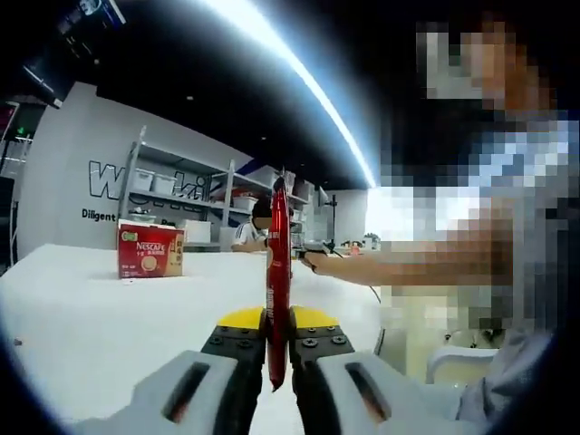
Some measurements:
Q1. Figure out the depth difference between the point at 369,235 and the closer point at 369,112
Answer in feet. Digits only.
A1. 4.0

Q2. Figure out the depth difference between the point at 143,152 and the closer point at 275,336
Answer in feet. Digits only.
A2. 5.8

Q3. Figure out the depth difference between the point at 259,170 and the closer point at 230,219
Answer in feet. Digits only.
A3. 2.9

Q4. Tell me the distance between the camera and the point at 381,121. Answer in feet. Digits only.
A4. 8.3

